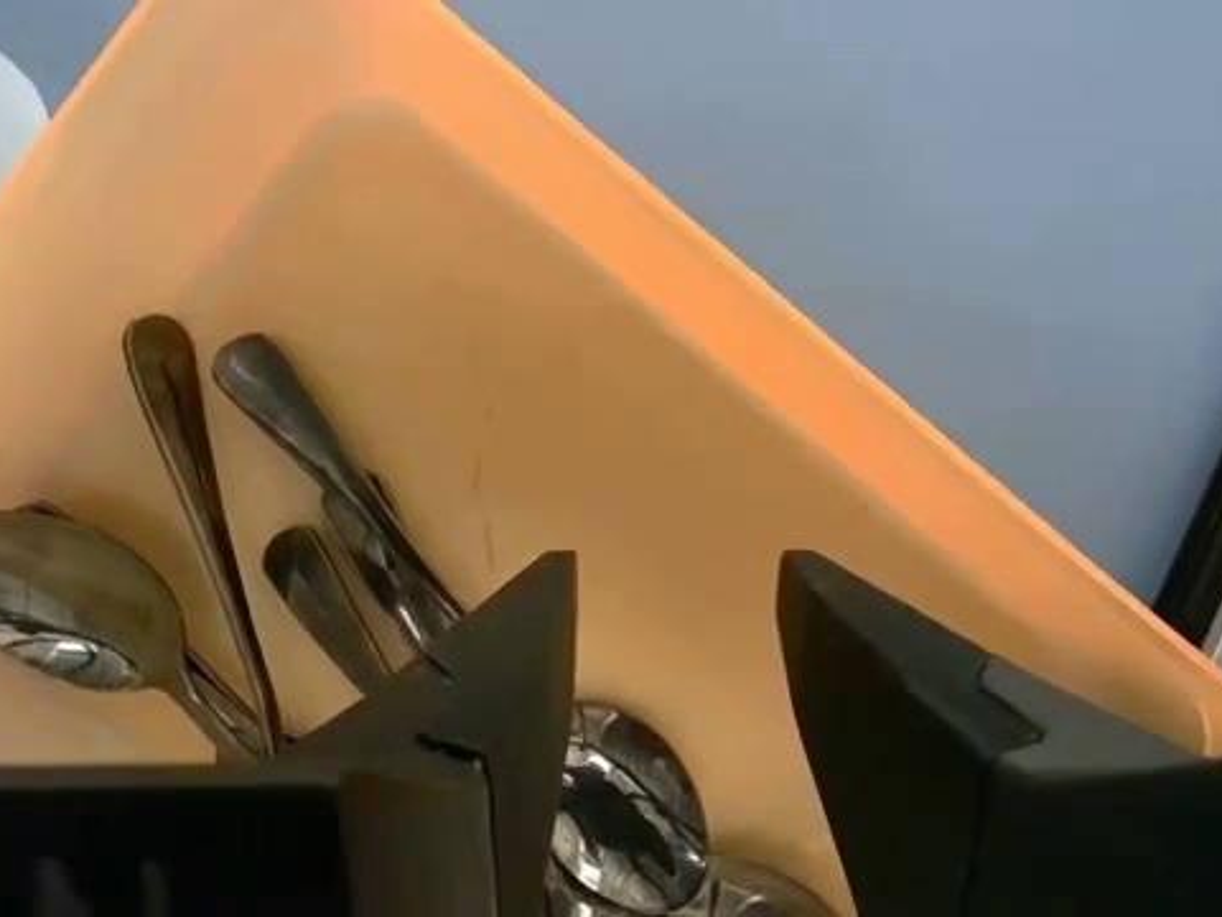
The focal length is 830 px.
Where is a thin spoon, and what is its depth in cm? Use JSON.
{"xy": [67, 599], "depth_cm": 18.1}
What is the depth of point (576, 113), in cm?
20.0
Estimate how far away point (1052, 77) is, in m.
0.207
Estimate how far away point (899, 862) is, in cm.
7.5
